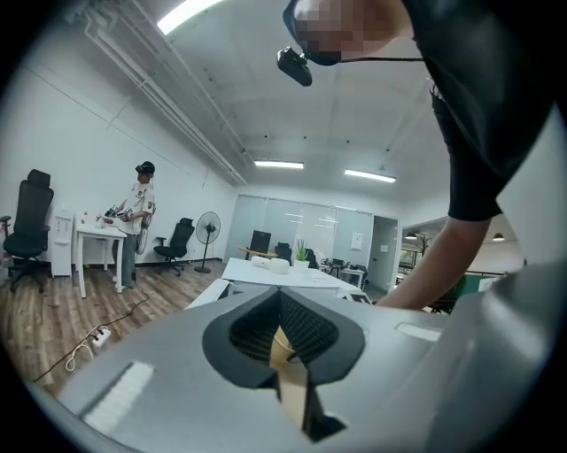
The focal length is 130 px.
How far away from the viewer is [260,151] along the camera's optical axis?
3.769 m

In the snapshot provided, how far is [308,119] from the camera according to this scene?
247.3cm

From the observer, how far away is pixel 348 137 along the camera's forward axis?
8.776ft

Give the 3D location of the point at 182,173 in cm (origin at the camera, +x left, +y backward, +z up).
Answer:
(222.5, -248.1, 115.1)

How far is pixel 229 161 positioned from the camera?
11.881 feet

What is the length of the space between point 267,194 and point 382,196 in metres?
3.765

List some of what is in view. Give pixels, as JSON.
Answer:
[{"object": "person", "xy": [136, 220]}]

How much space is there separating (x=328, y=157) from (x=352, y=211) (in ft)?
5.845

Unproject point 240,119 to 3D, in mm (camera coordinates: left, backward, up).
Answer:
(1029, -2709, 2599)

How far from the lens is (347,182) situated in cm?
390.7

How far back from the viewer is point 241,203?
14.433 feet

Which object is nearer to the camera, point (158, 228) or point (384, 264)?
point (158, 228)

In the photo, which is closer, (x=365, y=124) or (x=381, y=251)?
(x=365, y=124)

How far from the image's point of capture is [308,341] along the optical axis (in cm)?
6.8

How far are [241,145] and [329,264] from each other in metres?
4.044

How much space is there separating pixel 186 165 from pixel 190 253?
2.190 metres

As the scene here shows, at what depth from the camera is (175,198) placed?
245.3cm
